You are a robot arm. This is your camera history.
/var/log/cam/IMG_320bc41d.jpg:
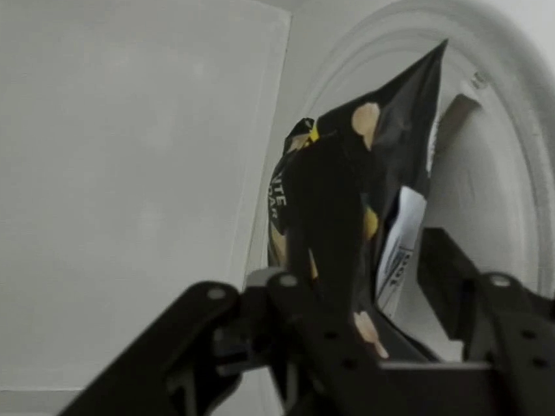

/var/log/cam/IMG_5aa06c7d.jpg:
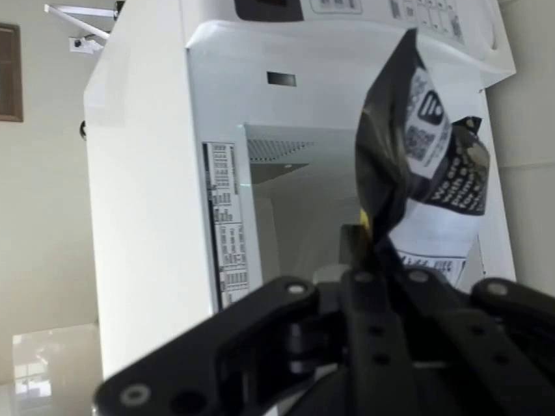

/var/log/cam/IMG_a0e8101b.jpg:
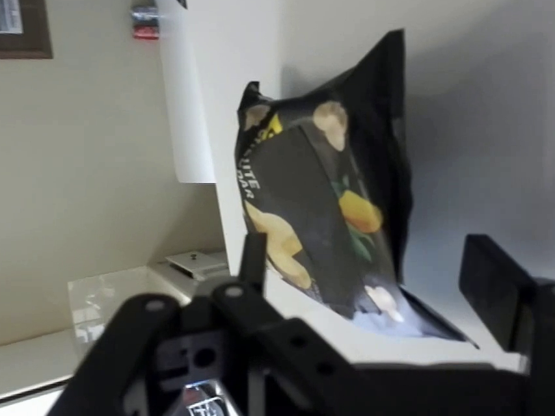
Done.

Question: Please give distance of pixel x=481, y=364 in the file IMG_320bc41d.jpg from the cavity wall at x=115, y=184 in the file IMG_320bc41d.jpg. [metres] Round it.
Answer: That's roughly 0.35 m.

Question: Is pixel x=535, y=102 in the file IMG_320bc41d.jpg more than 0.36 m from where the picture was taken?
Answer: no

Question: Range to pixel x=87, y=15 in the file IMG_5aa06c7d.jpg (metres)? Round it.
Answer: I'd say 2.38 m.

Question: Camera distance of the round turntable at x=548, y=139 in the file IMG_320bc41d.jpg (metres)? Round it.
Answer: The camera is 0.16 m from the round turntable at x=548, y=139 in the file IMG_320bc41d.jpg.

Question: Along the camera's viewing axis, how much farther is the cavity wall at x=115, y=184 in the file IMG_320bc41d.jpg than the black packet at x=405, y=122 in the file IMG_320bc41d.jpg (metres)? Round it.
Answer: Just about 0.24 m.

